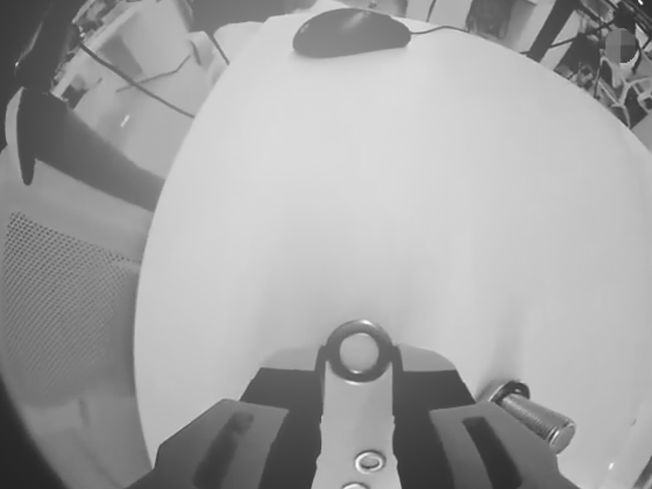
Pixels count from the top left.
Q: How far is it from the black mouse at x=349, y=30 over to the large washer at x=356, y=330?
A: 22.3 centimetres
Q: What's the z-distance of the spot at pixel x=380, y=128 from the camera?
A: 14.9 centimetres
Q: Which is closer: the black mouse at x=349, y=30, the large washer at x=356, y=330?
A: the large washer
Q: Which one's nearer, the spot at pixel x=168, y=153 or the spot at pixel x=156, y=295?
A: the spot at pixel x=156, y=295
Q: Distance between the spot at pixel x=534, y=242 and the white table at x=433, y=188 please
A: 8.2 centimetres
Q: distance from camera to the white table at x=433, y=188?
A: 13.6 centimetres
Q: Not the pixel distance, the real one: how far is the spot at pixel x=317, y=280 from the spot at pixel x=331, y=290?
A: 0.9 centimetres
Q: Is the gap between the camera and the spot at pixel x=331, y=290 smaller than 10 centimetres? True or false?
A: false
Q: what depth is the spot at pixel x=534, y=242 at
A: 12.1 centimetres
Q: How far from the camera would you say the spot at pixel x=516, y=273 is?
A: 11.9 centimetres
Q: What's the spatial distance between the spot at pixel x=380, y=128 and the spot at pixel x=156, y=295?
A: 19.0 centimetres
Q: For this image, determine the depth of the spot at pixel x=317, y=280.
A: 13.2 centimetres
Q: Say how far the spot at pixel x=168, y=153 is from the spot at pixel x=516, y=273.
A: 147.3 centimetres
